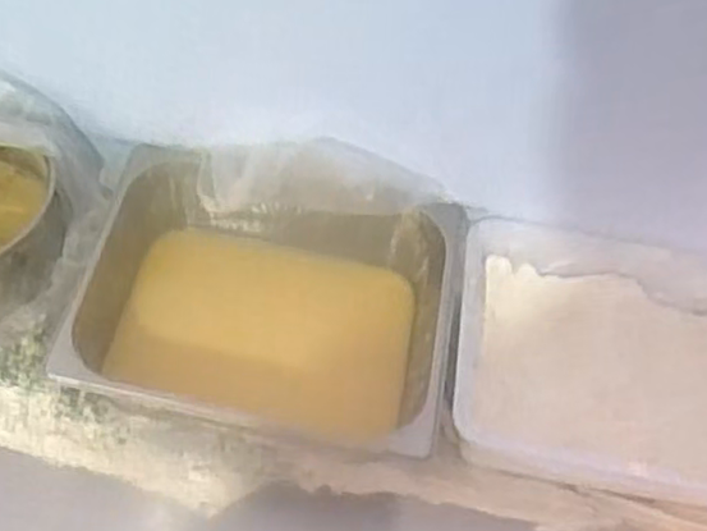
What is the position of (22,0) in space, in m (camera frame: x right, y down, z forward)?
(-0.335, -0.268, 0.825)

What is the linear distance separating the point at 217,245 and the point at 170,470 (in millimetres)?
255

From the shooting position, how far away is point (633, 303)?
2.702 feet

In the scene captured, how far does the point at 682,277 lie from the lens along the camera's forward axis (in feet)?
2.699

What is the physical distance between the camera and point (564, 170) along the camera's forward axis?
82.5 cm

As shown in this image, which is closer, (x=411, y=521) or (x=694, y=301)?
(x=411, y=521)

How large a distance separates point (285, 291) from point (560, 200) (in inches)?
11.12

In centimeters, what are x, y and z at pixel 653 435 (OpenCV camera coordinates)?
(26.2, 15.0, 76.0)

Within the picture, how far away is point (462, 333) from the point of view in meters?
0.729

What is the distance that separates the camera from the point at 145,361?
2.553ft

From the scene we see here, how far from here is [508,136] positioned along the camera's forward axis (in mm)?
822

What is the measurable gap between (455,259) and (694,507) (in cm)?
29.5

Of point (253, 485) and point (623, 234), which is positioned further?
point (623, 234)

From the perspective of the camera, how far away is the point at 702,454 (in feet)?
2.514

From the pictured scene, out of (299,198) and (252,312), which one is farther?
(252,312)

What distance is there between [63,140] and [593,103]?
0.502 metres

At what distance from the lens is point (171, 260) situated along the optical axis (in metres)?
0.854

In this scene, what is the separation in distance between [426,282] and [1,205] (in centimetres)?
45.1

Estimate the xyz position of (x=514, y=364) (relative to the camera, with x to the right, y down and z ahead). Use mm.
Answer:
(147, 92, 788)

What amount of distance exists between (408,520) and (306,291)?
253 mm

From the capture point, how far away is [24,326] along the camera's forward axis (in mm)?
774
